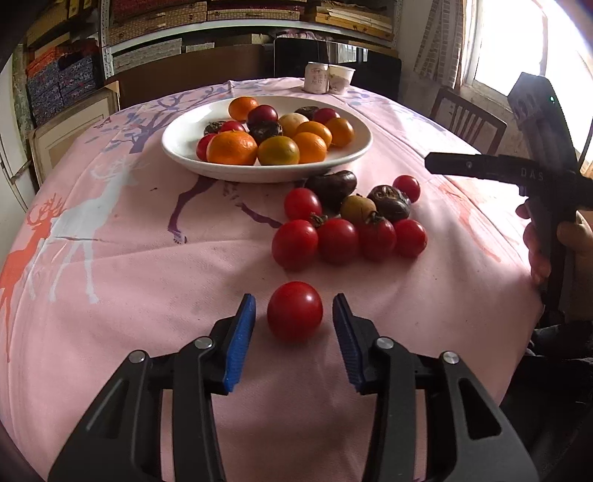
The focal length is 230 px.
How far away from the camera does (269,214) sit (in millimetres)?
186

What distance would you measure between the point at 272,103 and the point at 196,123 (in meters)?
0.137

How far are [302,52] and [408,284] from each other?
3.207m

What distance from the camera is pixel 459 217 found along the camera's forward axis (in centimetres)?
20.0

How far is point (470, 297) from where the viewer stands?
0.434ft

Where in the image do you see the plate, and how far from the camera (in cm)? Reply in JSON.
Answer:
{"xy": [178, 143], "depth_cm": 23.2}

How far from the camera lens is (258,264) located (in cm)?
15.2

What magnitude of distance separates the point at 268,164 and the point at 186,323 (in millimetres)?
140

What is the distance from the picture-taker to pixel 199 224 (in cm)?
17.4

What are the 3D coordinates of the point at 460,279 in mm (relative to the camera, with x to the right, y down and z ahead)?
(134, 28, 145)

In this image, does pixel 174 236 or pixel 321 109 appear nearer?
pixel 174 236

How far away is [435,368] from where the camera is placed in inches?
2.47

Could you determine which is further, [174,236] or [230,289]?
[174,236]

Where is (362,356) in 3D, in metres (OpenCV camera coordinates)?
(0.024, 0.039, 0.071)

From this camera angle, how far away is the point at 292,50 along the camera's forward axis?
7.353 feet

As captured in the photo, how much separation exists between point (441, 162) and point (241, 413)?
0.712ft

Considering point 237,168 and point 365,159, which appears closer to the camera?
point 237,168

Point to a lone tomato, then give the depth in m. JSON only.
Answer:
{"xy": [295, 310], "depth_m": 0.103}

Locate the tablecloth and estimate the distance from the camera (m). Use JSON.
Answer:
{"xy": [130, 260], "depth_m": 0.144}

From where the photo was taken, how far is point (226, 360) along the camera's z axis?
6.9cm
